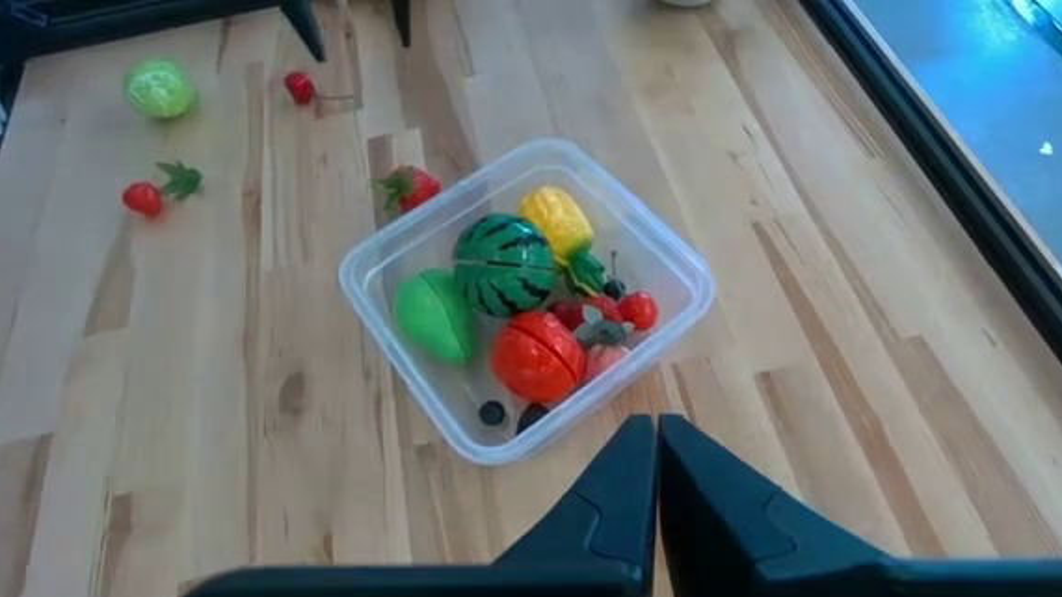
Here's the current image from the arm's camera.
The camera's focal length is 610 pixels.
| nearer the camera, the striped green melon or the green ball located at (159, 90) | The striped green melon |
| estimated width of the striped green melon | 59 mm |
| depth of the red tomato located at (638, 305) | 387 mm |
